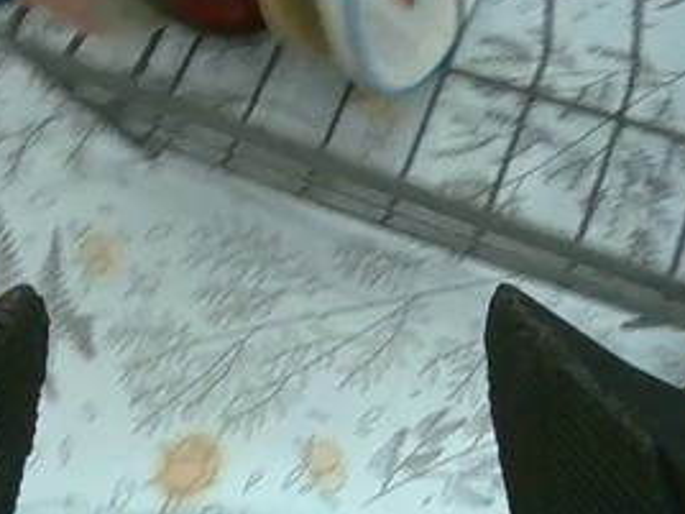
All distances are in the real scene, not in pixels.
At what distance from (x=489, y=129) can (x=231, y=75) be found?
9.8 cm

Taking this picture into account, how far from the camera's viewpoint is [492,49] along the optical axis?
0.379 m

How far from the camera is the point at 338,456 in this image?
344 millimetres

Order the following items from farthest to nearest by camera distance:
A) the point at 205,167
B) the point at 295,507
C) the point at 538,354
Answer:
the point at 205,167 > the point at 295,507 > the point at 538,354

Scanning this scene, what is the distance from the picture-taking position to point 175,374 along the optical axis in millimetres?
348

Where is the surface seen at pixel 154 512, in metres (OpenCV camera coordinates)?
(-0.063, 0.085, 0.338)

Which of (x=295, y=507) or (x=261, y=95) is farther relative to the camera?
(x=261, y=95)

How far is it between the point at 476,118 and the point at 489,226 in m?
0.041

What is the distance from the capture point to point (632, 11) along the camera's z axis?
15.17 inches

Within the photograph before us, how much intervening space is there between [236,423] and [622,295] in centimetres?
14.1

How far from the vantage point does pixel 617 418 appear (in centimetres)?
9.7

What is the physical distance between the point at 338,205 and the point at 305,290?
0.033m

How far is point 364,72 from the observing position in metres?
0.269

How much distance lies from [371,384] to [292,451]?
35 millimetres

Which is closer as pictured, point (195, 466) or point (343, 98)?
point (195, 466)

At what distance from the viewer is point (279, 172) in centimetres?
36.6

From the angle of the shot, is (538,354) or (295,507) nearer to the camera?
(538,354)

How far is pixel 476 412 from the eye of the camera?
1.144ft

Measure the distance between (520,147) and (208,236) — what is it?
0.118m

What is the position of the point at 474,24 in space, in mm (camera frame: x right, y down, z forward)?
(50, -89, 382)

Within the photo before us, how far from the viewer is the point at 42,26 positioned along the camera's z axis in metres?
0.375

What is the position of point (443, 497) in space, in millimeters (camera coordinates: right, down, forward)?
(33, 79, 342)

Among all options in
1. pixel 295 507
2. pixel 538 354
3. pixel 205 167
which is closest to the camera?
pixel 538 354
